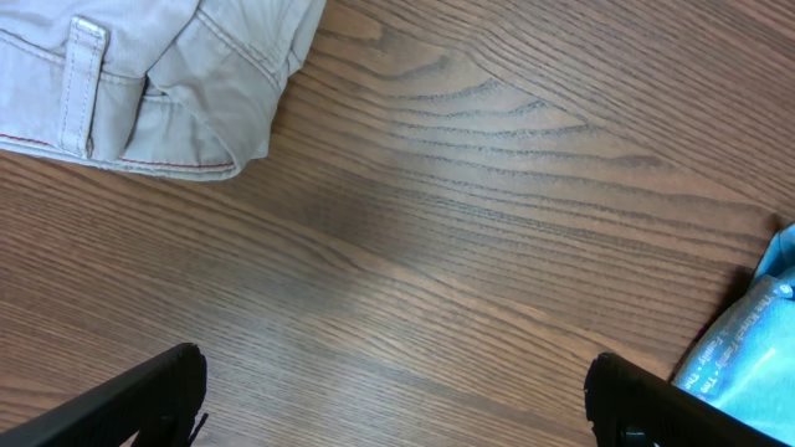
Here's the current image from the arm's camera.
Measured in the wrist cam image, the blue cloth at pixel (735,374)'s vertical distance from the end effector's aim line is 133 millimeters down.
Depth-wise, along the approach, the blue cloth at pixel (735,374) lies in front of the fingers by 124 millimeters.
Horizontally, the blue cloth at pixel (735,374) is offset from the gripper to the right.
